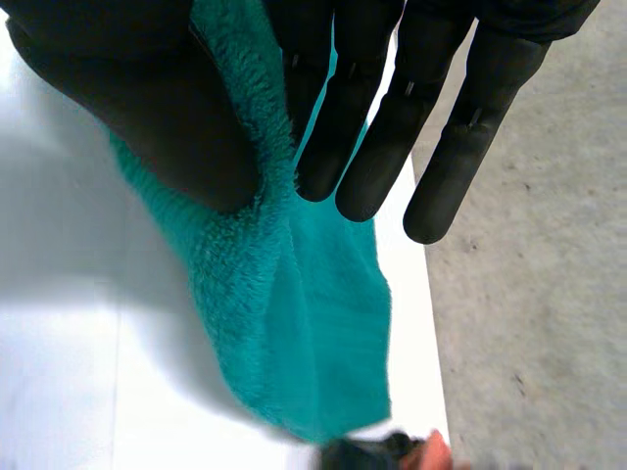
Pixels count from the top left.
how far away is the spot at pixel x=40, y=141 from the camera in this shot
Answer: 142 millimetres
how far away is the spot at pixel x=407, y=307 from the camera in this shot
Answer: 492 millimetres
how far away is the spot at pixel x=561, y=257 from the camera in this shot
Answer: 542 millimetres
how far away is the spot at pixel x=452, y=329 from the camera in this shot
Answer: 601 millimetres
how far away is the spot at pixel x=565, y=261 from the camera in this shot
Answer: 539 millimetres
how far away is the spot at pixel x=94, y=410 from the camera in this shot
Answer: 141 millimetres
